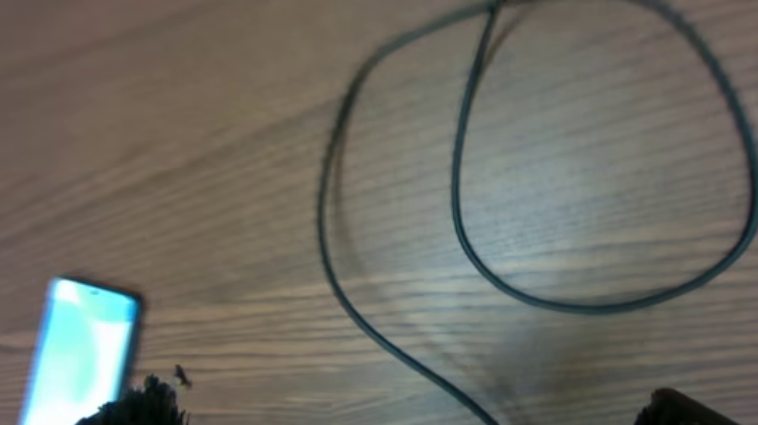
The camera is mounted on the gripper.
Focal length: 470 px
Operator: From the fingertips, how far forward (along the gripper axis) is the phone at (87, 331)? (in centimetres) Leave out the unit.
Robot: 19.5
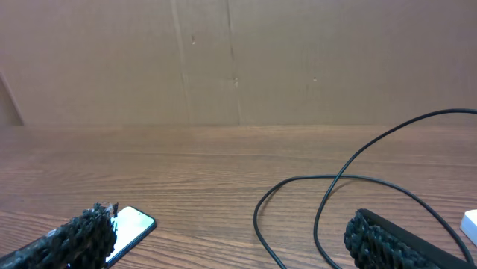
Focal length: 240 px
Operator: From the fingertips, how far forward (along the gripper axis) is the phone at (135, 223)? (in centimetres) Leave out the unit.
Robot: 19.3
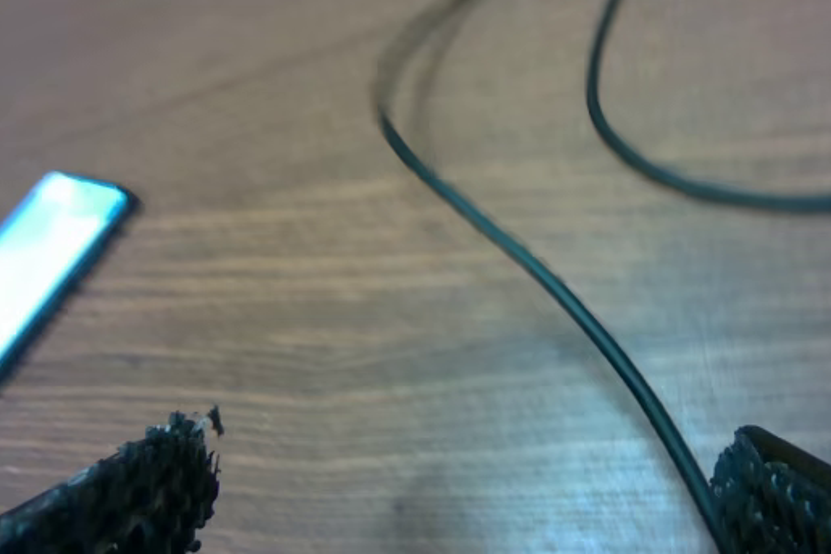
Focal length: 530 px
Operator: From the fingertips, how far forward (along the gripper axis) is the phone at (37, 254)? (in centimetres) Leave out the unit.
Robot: 15.6
